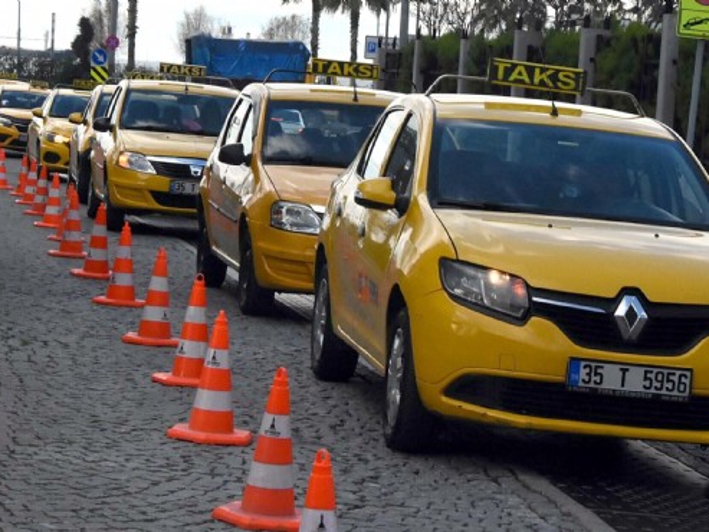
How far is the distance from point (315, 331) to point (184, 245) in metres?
9.67

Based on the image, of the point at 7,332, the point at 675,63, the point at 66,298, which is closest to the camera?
the point at 7,332

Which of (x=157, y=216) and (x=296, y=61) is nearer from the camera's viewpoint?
(x=157, y=216)

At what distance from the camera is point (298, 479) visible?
8172 millimetres

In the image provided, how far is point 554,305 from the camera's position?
8274 mm

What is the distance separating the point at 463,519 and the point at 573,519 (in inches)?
17.0

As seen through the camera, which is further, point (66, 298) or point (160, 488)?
point (66, 298)

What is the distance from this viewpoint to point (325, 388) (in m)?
10.9

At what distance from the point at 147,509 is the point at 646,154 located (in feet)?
11.7

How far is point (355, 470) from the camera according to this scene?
845 cm

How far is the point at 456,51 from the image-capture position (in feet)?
151

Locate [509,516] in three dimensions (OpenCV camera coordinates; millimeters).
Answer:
(594, 960, 7672)

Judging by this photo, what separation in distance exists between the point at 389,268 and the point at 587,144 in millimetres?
1310

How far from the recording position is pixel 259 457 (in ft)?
23.3

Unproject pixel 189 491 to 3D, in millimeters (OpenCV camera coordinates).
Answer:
(-649, 883, 7863)

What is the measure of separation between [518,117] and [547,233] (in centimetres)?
132

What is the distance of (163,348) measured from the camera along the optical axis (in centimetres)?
1234

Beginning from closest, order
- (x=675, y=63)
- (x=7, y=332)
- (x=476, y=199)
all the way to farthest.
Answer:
1. (x=476, y=199)
2. (x=7, y=332)
3. (x=675, y=63)

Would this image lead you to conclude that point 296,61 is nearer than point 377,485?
No

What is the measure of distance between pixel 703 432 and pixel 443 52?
127 feet

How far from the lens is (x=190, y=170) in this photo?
21.0m

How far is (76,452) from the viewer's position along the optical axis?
8625mm

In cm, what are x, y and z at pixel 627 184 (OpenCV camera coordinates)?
(132, -39, 966)
